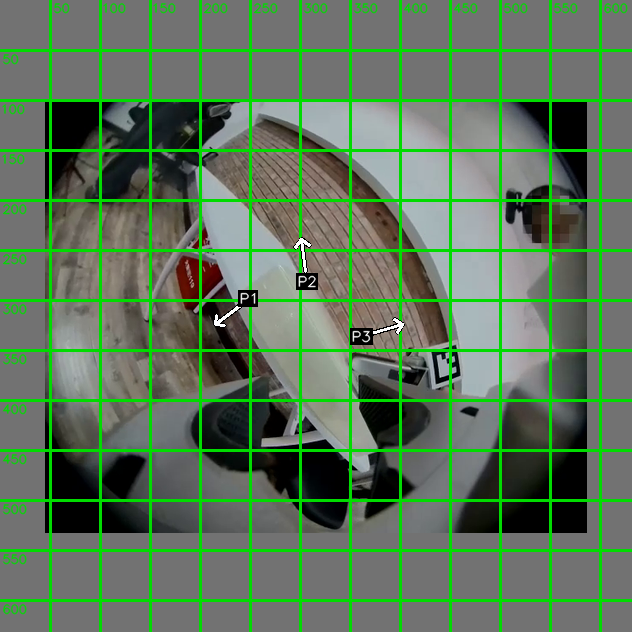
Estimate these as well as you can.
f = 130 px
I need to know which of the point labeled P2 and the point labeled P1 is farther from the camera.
the point labeled P1

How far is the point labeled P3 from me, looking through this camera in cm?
67.9cm

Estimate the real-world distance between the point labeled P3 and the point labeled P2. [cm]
80.1cm

